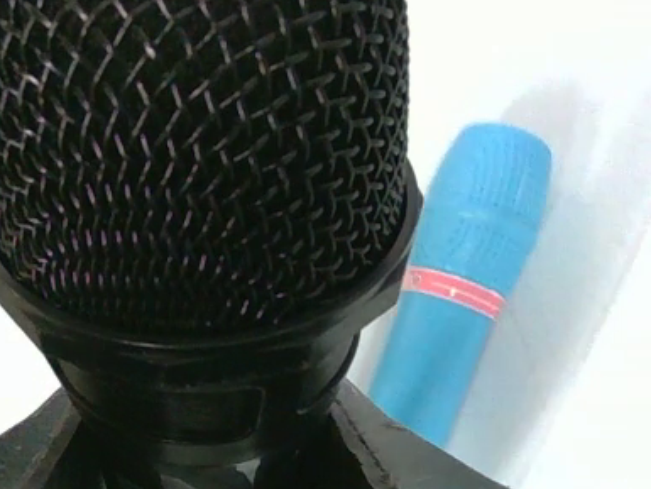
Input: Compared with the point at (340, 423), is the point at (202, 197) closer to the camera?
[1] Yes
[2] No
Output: [1]
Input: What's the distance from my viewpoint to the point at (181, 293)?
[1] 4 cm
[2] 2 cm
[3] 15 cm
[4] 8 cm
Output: [4]
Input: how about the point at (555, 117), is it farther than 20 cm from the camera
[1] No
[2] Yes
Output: [2]
